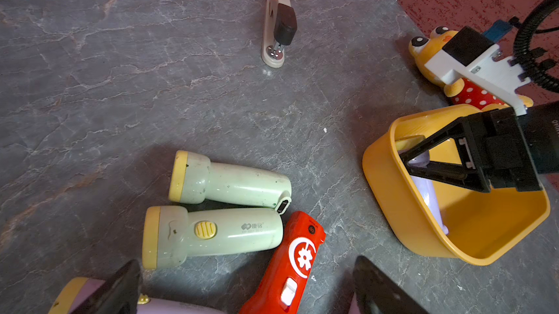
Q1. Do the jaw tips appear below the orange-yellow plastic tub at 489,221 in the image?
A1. Yes.

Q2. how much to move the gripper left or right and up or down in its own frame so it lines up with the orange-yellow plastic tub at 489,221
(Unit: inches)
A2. Shift 12.5 in right and 5.0 in down.

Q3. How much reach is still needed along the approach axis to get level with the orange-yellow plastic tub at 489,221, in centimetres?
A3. 15.2 cm or so.

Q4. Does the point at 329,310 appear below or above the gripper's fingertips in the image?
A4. In the image, the point at 329,310 is below the gripper's fingertips.

